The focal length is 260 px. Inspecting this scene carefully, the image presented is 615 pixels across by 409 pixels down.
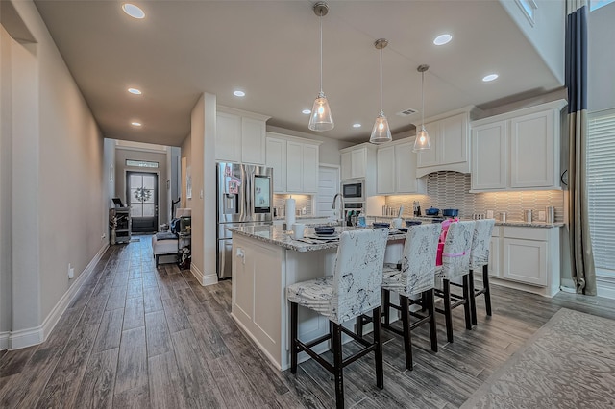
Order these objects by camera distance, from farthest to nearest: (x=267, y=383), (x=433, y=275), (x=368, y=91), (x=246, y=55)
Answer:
(x=368, y=91) > (x=246, y=55) > (x=433, y=275) > (x=267, y=383)

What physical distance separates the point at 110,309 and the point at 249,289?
5.89ft

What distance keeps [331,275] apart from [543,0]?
12.8ft

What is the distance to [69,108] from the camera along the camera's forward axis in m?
3.17

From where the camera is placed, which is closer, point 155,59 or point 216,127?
point 155,59

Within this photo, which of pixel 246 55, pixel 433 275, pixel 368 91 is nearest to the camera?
pixel 433 275

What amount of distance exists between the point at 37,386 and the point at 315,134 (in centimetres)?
561

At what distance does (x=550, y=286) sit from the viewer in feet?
10.9

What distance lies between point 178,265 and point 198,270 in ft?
3.74

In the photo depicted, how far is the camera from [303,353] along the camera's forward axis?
1968 mm

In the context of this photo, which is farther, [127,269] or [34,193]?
[127,269]

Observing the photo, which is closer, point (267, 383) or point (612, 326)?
point (267, 383)

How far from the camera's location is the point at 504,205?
419 cm

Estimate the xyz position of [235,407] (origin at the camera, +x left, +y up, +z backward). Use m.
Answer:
(0.41, -1.18, -1.52)

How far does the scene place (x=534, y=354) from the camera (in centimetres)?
207

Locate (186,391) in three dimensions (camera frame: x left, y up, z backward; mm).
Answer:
(761, -1180, -1653)

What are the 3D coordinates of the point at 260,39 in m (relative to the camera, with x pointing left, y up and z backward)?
(0.44, 1.56, -2.48)

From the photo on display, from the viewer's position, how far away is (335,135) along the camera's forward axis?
6137 millimetres

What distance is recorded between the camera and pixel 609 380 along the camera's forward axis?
5.81 feet

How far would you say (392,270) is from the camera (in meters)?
2.23

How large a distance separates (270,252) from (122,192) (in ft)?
32.7

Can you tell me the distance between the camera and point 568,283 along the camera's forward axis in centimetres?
358

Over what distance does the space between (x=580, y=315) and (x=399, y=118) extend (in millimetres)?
3672
